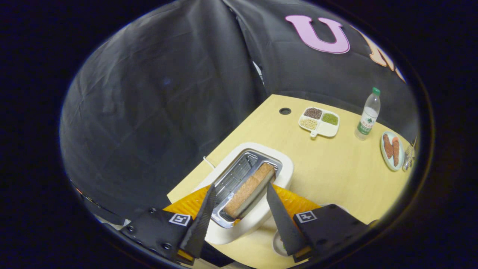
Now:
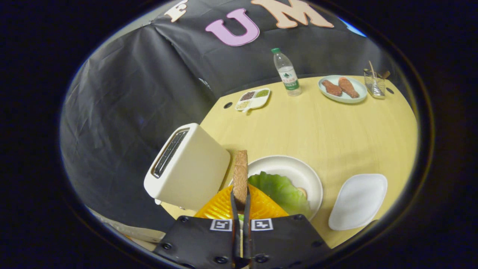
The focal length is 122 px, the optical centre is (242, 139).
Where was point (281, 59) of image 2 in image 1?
[375, 101]
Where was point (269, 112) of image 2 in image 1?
[334, 147]
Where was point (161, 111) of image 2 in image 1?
[198, 88]
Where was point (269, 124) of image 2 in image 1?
[333, 164]
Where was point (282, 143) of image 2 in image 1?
[338, 192]
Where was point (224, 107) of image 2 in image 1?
[280, 111]
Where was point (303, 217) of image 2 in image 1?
on the gripper
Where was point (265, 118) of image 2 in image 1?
[330, 154]
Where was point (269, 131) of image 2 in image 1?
[332, 173]
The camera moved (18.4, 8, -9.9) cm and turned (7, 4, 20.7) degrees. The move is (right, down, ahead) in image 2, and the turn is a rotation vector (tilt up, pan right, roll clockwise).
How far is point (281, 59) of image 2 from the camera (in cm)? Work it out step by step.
Match in image 1: (375, 101)
Lens distortion: too large to triangulate
Depth by eye ≈ 32.3 cm
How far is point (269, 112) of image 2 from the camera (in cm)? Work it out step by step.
Match in image 1: (334, 147)
Lens distortion: too large to triangulate
Depth by eye ≈ 44.0 cm
